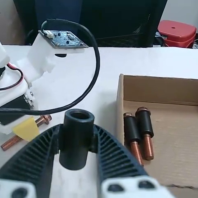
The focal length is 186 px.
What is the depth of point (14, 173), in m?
0.09
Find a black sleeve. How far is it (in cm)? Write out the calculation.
Pixel: (77, 140)
Endpoints: (77, 109), (77, 170)
Size in the image = 170 − 109 = 61 px
Real size ≈ 4.4 cm
Depth = focal length × real size / size in the image = 186 × 4.4 / 61 = 13.4 cm
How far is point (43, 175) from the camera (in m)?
0.09
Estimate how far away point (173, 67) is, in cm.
40.8
